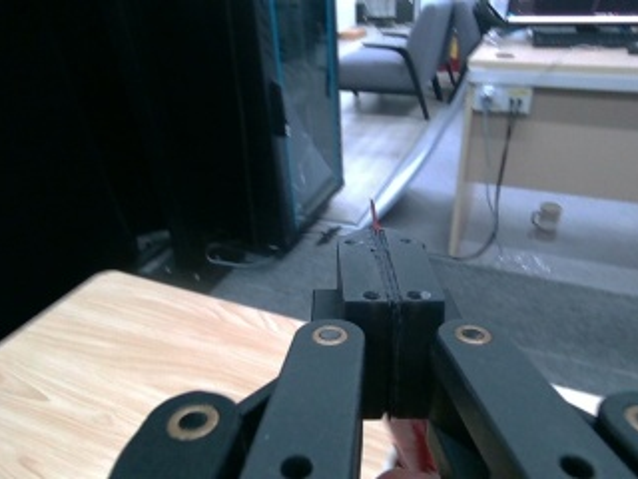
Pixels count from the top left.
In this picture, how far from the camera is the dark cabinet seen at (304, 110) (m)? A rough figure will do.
1.8

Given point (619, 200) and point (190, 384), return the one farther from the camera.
point (619, 200)

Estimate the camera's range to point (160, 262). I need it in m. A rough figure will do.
1.7

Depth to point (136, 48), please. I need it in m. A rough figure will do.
1.3

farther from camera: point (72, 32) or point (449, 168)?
point (449, 168)

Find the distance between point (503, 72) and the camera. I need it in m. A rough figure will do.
1.3

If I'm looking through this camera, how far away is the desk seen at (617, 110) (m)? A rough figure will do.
1.2

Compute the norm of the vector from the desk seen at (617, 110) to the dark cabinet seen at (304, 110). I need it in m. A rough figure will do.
1.1

